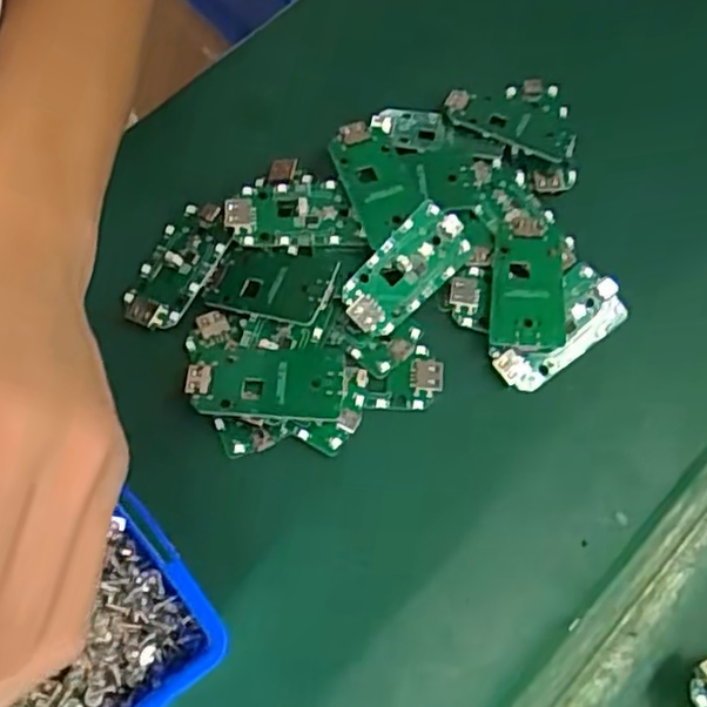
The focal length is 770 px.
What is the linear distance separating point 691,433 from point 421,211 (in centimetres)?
15.2

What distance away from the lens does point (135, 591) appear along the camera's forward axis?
10.59 inches

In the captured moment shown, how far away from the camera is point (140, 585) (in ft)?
0.885

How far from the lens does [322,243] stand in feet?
1.116

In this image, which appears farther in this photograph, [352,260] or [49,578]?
[352,260]

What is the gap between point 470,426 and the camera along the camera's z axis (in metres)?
0.322

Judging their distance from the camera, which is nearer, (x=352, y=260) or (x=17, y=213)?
(x=17, y=213)

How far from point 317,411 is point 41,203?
0.127 m

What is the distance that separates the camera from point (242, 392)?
1.011ft

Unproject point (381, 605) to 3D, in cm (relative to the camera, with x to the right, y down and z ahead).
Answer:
(1.1, 9.8, 29.9)

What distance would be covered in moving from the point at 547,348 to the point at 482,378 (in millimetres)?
31

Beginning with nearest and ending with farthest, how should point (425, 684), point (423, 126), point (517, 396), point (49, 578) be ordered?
point (49, 578) < point (425, 684) < point (517, 396) < point (423, 126)

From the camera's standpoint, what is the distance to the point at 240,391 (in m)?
0.308

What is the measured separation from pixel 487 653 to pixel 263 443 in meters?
0.121

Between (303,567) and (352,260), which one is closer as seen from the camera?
(303,567)

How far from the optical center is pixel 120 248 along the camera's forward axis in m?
0.349

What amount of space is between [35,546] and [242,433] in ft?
0.511

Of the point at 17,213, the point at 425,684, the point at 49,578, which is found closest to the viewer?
the point at 49,578

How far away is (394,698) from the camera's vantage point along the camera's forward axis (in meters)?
0.288

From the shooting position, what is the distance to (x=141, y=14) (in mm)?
310

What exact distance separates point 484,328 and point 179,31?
0.611 m

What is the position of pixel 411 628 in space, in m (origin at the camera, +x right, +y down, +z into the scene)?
(0.022, 0.106, 0.296)

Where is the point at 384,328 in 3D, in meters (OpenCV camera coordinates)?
(0.013, -0.011, 0.333)
